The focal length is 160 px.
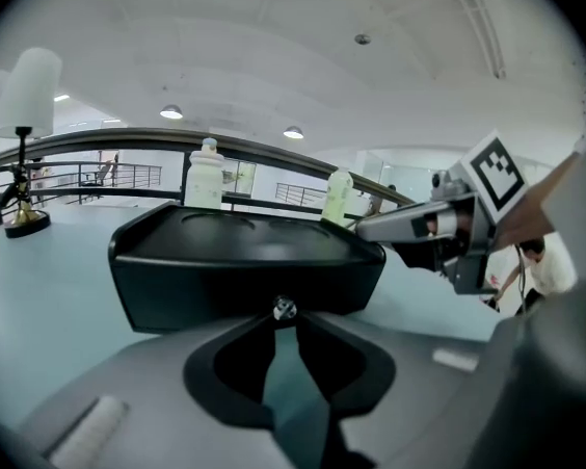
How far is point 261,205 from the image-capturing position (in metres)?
0.68

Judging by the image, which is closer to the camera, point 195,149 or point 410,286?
point 410,286

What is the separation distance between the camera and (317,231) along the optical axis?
0.21 m

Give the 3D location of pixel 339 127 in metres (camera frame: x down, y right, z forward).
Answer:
(-2.986, 1.326, 3.834)

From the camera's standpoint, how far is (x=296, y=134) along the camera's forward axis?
12.207 ft

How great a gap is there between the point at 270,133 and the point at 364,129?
10.195 feet

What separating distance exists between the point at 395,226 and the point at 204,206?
32.1cm

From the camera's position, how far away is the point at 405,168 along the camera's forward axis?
399.3 cm

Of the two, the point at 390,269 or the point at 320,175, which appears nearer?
the point at 390,269

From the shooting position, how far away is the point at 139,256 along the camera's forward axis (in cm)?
7.2

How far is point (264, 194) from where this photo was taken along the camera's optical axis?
218.33 inches

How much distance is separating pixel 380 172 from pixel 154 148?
18.125ft

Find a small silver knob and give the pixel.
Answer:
[283, 309]

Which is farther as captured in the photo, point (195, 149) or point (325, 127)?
point (325, 127)

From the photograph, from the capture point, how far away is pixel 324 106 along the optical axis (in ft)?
11.51

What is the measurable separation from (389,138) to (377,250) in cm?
396.6

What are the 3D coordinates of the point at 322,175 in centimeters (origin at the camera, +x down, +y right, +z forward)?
(-28.4, 14.4, 72.4)

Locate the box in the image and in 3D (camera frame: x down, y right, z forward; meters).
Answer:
(248, 269), at (0.024, -0.029, 0.100)

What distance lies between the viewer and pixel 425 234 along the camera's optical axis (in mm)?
130
